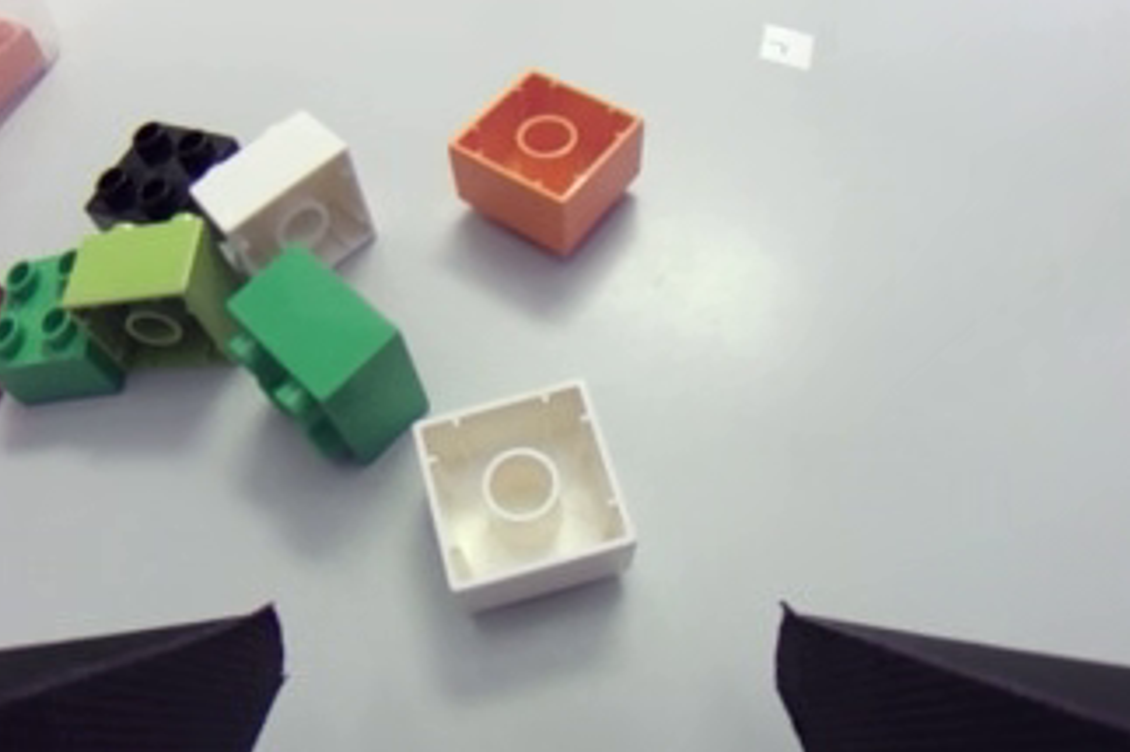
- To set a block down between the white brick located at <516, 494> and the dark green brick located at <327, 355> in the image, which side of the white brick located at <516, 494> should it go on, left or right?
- Left.
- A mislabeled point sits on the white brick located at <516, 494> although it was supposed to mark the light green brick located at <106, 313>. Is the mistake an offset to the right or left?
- Right.
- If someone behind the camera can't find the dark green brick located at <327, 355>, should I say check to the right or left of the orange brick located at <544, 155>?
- Left.
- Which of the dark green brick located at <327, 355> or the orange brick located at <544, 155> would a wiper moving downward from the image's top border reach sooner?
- The orange brick.
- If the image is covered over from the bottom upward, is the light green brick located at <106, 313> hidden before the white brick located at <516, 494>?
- No.
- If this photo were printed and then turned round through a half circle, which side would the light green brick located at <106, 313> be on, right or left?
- Right.
